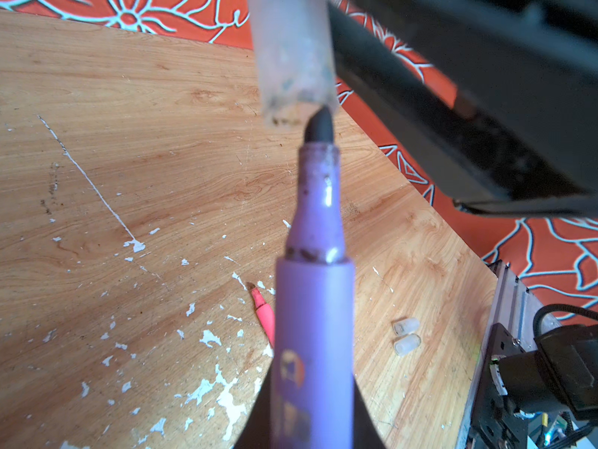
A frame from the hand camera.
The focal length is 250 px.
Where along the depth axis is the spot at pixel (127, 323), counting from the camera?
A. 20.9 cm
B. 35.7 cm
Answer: A
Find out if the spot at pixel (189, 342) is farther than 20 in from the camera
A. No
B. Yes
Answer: A
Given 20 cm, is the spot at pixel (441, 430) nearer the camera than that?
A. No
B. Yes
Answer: A
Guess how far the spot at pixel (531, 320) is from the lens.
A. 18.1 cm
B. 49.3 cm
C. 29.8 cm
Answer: B
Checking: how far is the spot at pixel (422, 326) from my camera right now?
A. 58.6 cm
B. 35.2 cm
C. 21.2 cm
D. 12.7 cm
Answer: B
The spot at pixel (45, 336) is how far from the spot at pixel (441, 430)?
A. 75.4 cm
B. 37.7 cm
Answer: B
